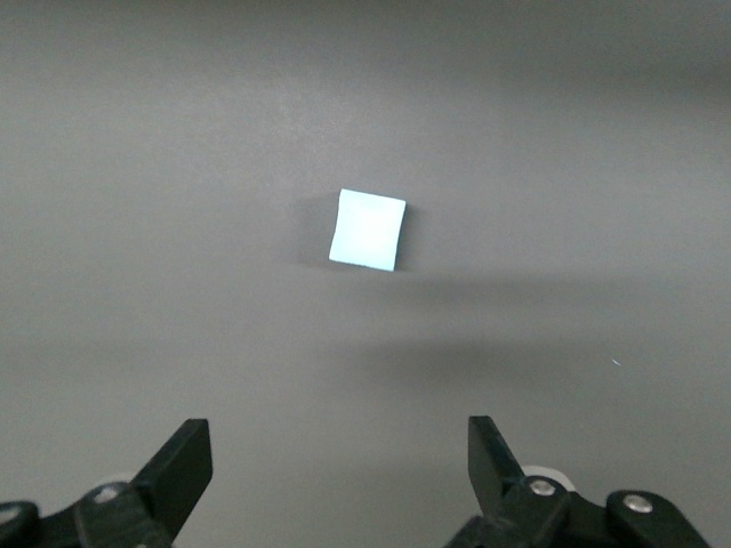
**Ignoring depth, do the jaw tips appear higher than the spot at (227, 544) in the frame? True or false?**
true

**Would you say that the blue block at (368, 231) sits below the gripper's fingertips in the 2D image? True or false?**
false

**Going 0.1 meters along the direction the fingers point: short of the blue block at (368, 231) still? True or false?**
true

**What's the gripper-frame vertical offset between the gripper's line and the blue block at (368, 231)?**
0.084 meters up

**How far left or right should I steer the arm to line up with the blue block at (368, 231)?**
0.009 meters right

